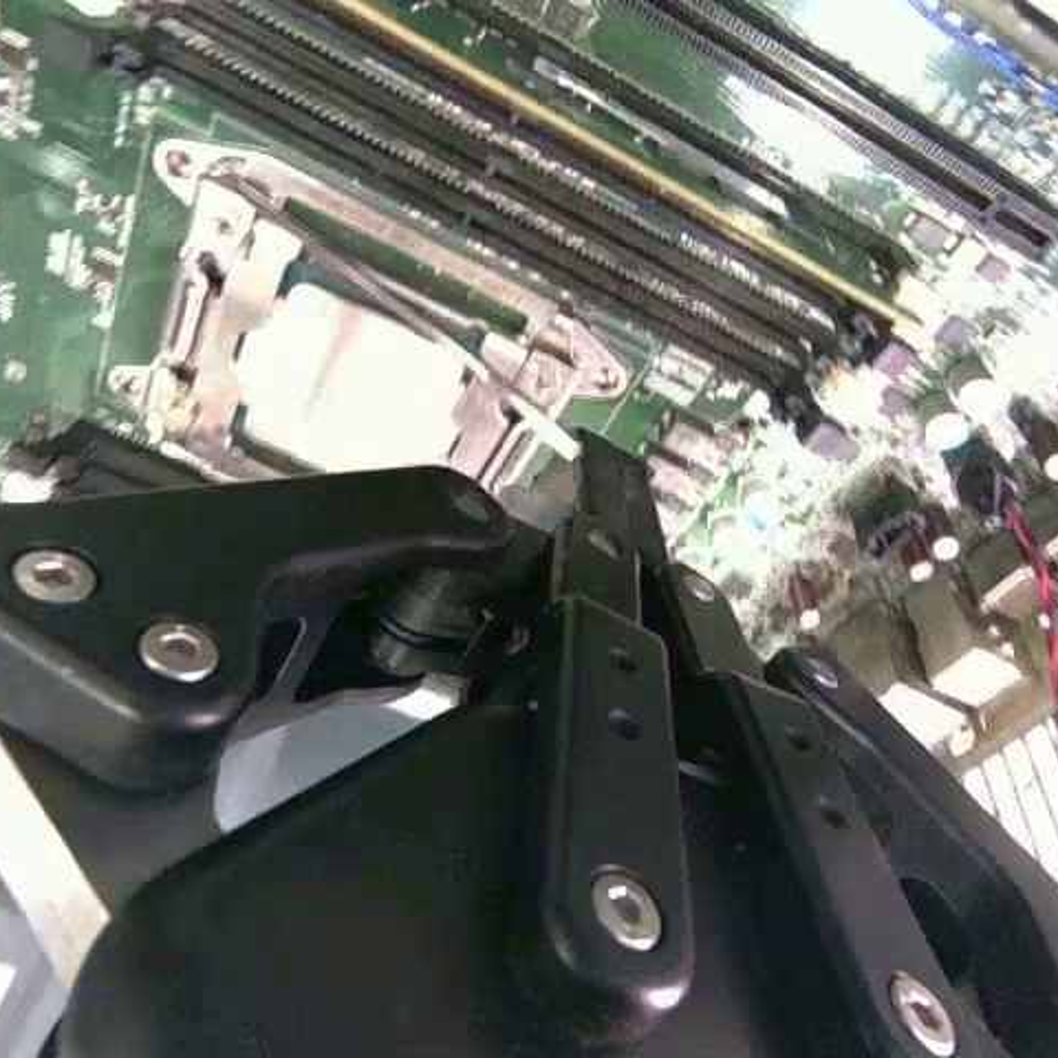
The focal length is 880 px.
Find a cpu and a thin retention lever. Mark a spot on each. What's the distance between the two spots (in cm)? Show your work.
Cpu: pixel (351, 382), depth ~ 18.8 cm
Thin retention lever: pixel (393, 294), depth ~ 17.7 cm
Offset across the image ~ 1.9 cm
Depth offset = 18.8 - 17.7 = 1.1 cm
Distance = sqrt(offset across the image**2 + depth offset**2) = sqrt(1.9**2 + 1.1**2) = 2.2 cm
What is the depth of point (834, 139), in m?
0.155
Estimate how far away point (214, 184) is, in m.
0.165
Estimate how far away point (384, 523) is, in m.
0.100
